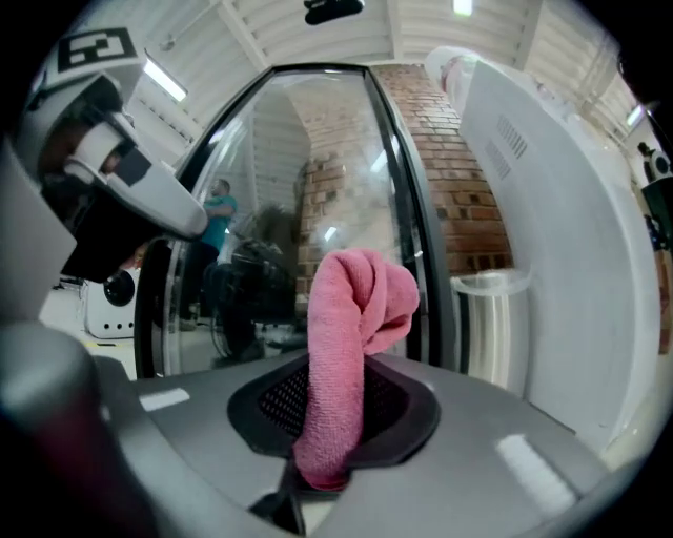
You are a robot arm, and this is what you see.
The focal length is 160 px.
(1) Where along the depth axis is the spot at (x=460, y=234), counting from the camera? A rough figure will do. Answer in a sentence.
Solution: Looking through the camera, the spot at (x=460, y=234) is about 46 cm away.
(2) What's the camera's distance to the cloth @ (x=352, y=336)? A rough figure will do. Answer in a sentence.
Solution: In this image, the depth of the cloth @ (x=352, y=336) is roughly 9 cm.
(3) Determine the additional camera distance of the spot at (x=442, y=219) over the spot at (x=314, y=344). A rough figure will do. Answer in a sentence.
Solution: The camera's distance to the spot at (x=442, y=219) is greater than its distance to the spot at (x=314, y=344) by 40 cm.
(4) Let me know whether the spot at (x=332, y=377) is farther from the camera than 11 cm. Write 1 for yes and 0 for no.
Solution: 0
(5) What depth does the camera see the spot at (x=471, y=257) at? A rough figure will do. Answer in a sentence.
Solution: In this image, the depth of the spot at (x=471, y=257) is roughly 44 cm.
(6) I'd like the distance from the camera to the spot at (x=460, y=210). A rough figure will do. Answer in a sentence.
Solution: The image puts the spot at (x=460, y=210) at a depth of 48 cm.
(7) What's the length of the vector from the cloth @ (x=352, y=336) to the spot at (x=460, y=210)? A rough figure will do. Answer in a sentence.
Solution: The Euclidean distance from the cloth @ (x=352, y=336) to the spot at (x=460, y=210) measures 64 cm.
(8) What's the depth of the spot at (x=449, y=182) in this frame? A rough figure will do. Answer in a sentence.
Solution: From the lens, the spot at (x=449, y=182) is about 50 cm away.
